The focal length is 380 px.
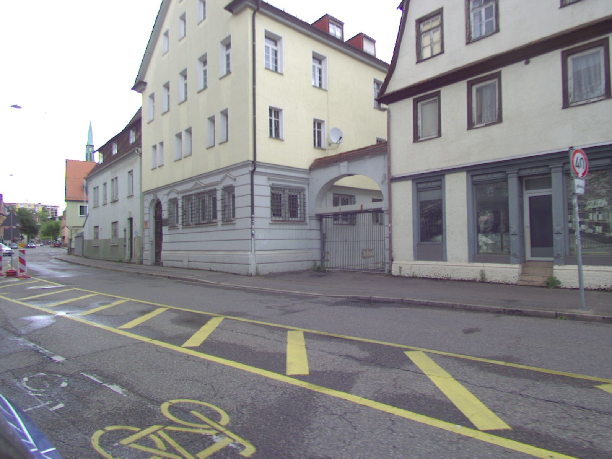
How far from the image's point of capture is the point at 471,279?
465 inches

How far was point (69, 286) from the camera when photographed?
14.2m

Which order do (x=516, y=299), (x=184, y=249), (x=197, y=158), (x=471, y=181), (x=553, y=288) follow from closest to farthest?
(x=516, y=299), (x=553, y=288), (x=471, y=181), (x=197, y=158), (x=184, y=249)

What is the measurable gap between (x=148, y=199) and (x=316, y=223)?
1220 cm

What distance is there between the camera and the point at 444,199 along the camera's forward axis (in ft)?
42.2

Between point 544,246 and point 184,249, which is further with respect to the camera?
point 184,249

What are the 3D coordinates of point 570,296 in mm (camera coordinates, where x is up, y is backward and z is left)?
(-1595, -9157, -6493)

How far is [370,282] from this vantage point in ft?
43.0

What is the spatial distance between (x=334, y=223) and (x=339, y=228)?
43cm

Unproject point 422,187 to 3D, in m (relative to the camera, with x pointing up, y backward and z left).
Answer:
(1.45, -13.41, -4.14)

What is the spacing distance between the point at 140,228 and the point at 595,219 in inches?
929

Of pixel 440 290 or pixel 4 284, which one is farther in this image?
pixel 4 284

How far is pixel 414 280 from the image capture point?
43.0ft

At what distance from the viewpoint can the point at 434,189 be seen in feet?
43.1

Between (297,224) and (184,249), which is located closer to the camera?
(297,224)

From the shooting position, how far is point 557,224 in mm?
10771

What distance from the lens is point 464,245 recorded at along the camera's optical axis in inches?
479

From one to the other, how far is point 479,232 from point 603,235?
3207 millimetres

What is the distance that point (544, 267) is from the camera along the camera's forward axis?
10928 mm

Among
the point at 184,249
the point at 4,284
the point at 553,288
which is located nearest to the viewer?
the point at 553,288

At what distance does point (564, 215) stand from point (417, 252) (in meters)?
4.65

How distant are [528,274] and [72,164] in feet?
197

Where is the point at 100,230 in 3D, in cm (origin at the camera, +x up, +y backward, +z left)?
(-11, -3270, 1724)
